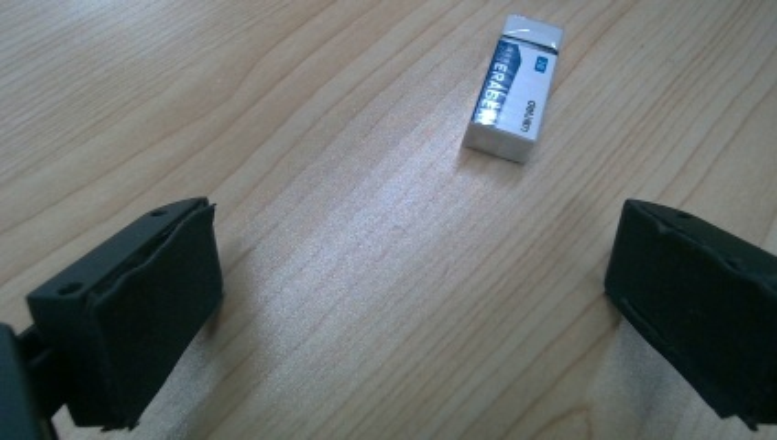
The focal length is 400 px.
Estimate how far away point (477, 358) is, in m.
0.090
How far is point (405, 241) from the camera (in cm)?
10.1
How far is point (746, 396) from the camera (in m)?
0.059
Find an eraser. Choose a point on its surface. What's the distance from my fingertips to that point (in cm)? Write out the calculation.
Where the fingertips would meet: at (424, 227), depth ≈ 11.2 cm
Eraser: at (514, 87), depth ≈ 10.6 cm
Forward = object depth − fingertip depth = 10.6 − 11.2 = -0.6 cm
Right of the fingertips ≈ 2.4 cm
Down from the fingertips ≈ -3.7 cm
Total distance = √(forward² + right² + down²) = √((-0.6)² + 2.4² + (-3.7)²) = 4.5 cm
